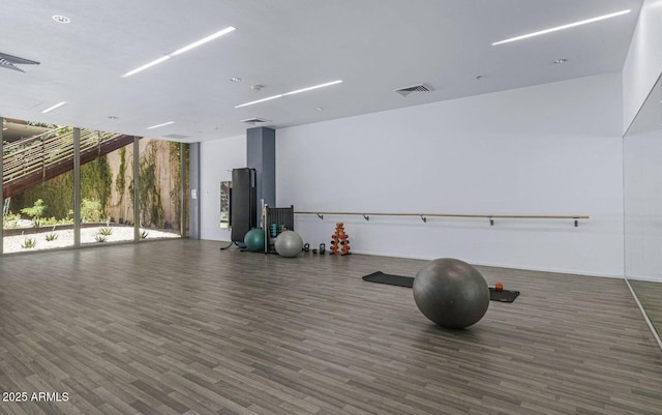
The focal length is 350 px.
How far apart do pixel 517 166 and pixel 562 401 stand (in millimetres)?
4693

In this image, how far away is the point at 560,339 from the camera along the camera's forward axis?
117 inches

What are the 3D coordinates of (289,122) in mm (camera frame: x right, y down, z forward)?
(-1018, -2062, 8477)

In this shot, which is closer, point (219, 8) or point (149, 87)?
point (219, 8)

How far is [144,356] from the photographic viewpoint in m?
2.69

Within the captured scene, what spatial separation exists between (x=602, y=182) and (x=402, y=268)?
3313 mm

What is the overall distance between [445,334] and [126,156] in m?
9.92

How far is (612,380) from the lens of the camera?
90.7 inches

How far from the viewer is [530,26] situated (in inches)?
151

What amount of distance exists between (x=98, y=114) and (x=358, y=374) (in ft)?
25.8

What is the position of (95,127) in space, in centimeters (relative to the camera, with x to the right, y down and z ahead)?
(-591, -200, 876)

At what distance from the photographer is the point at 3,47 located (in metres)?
4.22

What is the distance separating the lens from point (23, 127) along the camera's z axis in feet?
26.3

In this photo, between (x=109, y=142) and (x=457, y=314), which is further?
(x=109, y=142)

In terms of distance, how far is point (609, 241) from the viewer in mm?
5250

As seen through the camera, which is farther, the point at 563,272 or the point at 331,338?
the point at 563,272

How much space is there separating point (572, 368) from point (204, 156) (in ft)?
34.5

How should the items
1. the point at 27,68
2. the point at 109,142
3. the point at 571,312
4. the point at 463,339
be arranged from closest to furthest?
the point at 463,339, the point at 571,312, the point at 27,68, the point at 109,142

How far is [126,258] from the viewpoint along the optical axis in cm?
738

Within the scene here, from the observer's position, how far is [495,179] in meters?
6.17

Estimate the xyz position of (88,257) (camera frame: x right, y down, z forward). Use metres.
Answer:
(-5.25, 1.07, 7.54)

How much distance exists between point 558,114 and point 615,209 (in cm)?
170

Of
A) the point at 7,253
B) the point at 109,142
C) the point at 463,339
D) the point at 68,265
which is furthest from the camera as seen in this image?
the point at 109,142
